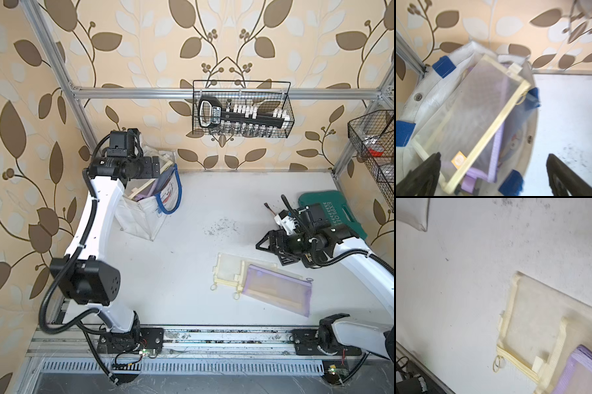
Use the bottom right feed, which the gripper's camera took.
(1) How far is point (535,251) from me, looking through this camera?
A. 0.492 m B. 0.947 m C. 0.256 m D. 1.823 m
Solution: C
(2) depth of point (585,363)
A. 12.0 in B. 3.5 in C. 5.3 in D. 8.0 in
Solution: D
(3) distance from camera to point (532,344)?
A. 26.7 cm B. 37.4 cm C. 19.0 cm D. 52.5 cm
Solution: A
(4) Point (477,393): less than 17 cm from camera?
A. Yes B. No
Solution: B
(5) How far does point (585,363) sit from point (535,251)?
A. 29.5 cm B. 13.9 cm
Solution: B
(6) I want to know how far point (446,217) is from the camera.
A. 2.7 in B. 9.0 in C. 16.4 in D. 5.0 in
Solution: C
